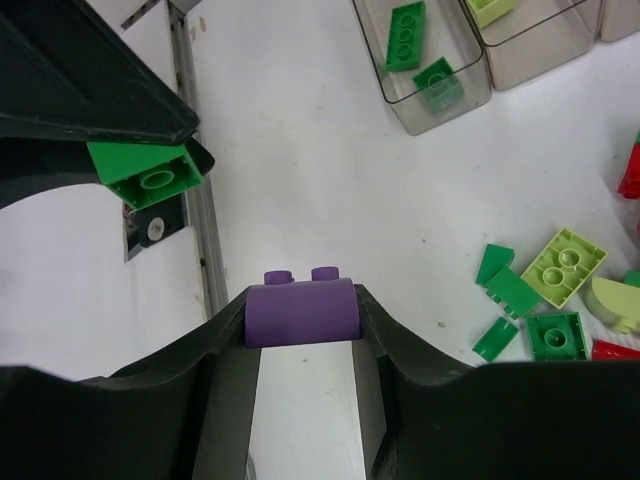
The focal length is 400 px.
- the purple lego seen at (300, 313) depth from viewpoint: 4.4 inches.
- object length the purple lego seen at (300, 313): 1.3 inches.
